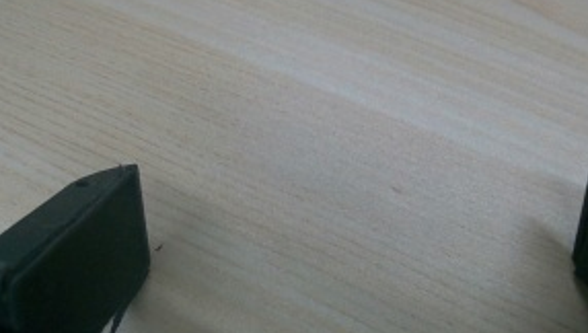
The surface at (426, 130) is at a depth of 11 cm.
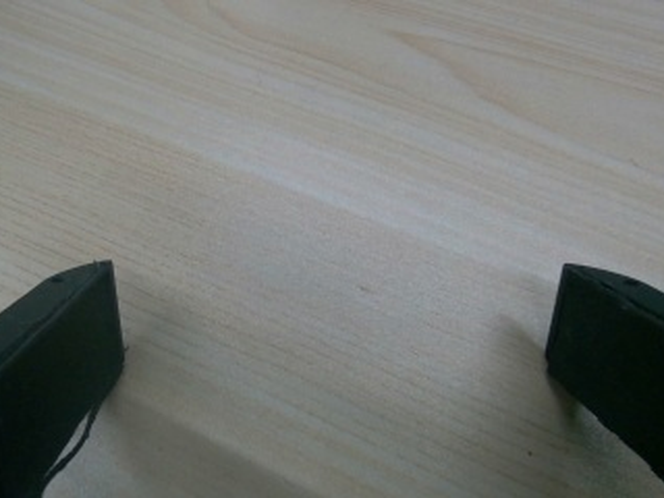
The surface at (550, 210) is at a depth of 12 cm.
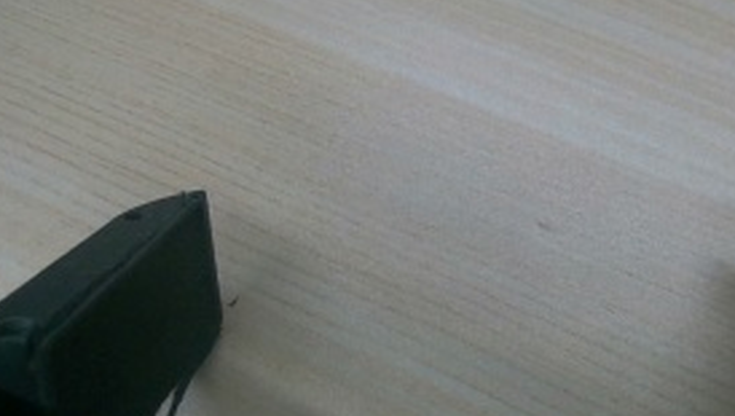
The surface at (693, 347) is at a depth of 9 cm.
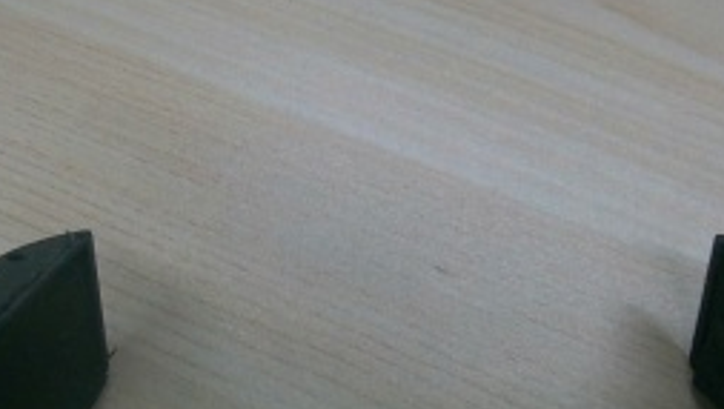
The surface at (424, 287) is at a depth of 11 cm.
